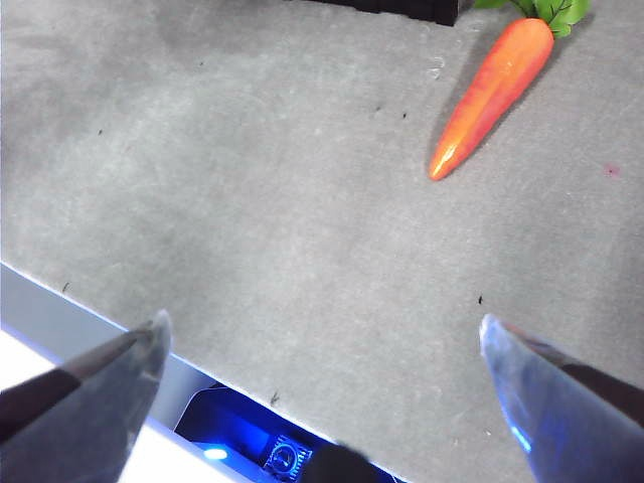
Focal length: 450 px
the carrot left-right offset - 14.0 cm right
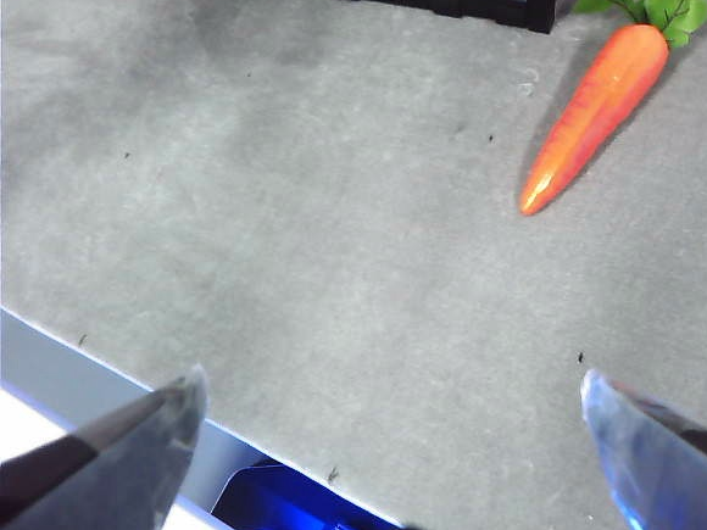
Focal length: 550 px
the carrot at (629,62) left-right offset - 14.4 cm right
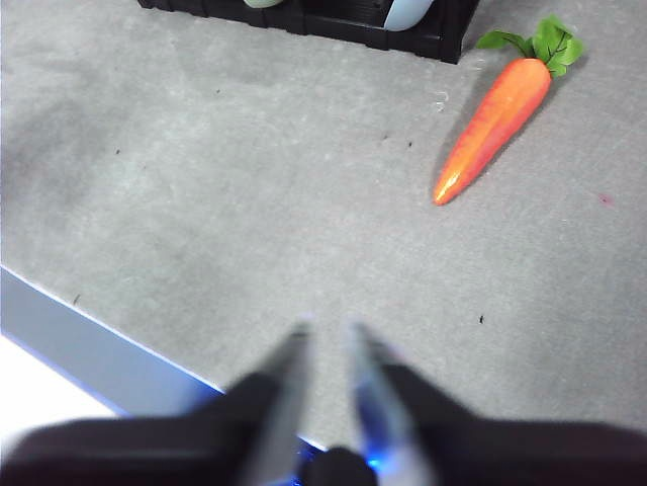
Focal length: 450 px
the carrot left-right offset - 15.1 cm right
